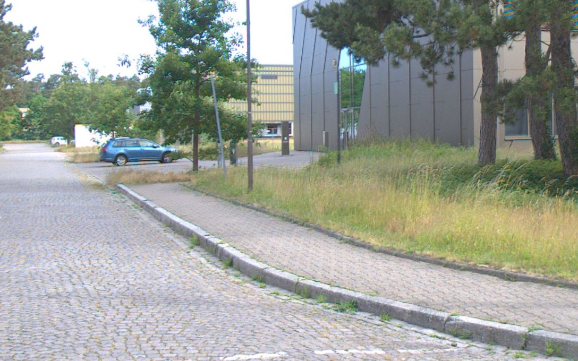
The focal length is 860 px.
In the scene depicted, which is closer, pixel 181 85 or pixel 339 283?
pixel 339 283

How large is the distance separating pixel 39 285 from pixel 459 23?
37.4 feet

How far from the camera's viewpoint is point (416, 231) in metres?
11.4

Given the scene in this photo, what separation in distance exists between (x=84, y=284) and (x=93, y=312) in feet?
5.30

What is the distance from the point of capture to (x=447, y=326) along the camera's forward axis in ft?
24.6

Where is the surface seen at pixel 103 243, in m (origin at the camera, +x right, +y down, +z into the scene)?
(-2.72, 0.89, 13.12)

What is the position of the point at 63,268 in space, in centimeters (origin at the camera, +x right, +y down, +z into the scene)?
(-267, 100, 1061)

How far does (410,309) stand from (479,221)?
294 cm

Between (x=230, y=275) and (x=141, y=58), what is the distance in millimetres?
20251

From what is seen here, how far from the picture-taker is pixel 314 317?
781 cm

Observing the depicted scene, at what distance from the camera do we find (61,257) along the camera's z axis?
11.6 m

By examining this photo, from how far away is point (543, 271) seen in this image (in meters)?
8.76

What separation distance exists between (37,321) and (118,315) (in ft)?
2.21

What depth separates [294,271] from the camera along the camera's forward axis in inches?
384

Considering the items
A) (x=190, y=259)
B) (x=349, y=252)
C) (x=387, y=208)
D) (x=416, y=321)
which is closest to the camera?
(x=416, y=321)

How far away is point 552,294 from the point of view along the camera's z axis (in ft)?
26.2

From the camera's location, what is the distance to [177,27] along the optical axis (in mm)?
29545

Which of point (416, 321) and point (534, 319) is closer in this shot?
point (534, 319)

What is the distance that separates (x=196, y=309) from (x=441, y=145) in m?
28.5

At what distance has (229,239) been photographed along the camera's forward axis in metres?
12.6

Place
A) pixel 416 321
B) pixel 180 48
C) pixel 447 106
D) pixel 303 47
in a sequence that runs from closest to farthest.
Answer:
pixel 416 321 → pixel 180 48 → pixel 447 106 → pixel 303 47

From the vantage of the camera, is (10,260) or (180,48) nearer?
(10,260)

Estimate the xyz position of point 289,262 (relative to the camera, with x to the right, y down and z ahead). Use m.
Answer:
(0.02, 0.94, 10.42)
